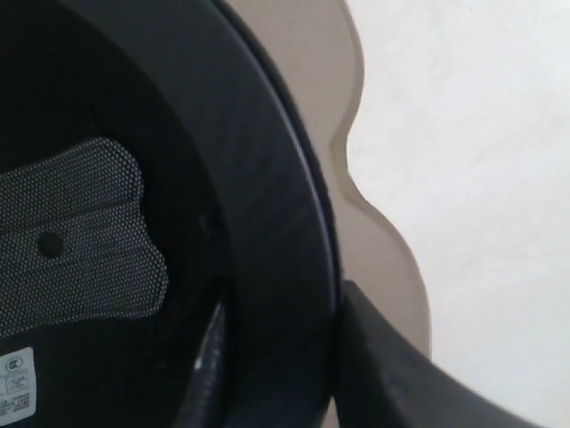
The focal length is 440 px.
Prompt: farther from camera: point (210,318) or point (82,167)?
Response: Point (82,167) is deeper.

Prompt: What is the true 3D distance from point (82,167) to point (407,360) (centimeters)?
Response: ~15.7 centimeters

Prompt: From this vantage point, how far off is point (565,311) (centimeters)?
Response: Point (565,311) sits about 26.5 centimeters away.

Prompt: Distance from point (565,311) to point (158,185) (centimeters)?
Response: The distance is about 24.6 centimeters.

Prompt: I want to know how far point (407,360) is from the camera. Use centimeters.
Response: The camera is 7.9 centimeters from point (407,360).

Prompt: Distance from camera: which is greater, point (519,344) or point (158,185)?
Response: Farther: point (519,344)

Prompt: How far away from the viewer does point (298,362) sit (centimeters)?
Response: 10.6 centimeters or so.

